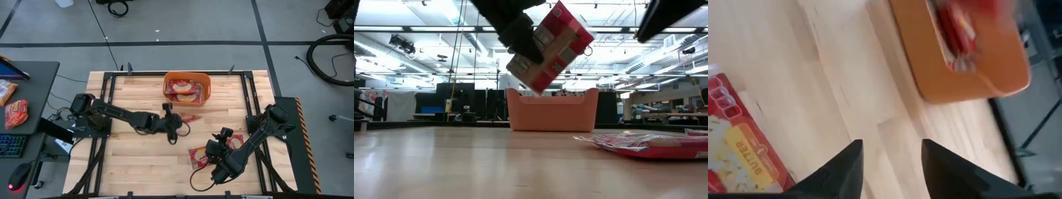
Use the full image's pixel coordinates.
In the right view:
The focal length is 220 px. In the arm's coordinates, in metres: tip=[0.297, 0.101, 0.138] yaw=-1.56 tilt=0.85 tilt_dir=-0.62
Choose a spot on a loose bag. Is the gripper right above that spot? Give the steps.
Loose bag: pixel (716, 149)
Going straight down, the gripper lands at: (802, 161)
Gap right in the image ≈ -0.079 m
Gap up in the image ≈ 0.007 m
Image right, in the arm's axes = (cos(yaw), sin(yaw)) = (cos(-1.56), sin(-1.56)) = (0.011, -1.000)
Image up, in the arm's axes = (-sin(yaw), cos(yaw)) = (1.000, 0.011)
Move = gap right × image right + gap up × image up = -0.079 × (0.011, -1.000) + 0.007 × (1.000, 0.011) = (0.006, 0.079) m
Goal = tip + move = (0.297, 0.101) + (0.006, 0.079) = (0.303, 0.180) m
Distance to move = √(0.006² + 0.079²) = 0.079 m
Lined up (within 0.02 m)? 0.079 ≥ 0.02, so no
